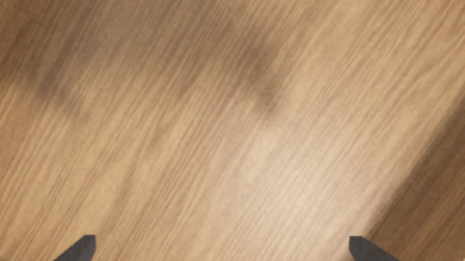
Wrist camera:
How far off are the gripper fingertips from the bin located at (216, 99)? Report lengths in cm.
Approx. 9.6 cm
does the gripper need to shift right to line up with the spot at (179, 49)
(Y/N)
N
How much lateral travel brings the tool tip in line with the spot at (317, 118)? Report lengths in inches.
Right 2.5 in
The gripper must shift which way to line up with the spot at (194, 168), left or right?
Left
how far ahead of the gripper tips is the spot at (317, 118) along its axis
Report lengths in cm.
Approx. 8.1 cm
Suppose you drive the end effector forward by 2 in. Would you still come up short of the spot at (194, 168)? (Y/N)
Y
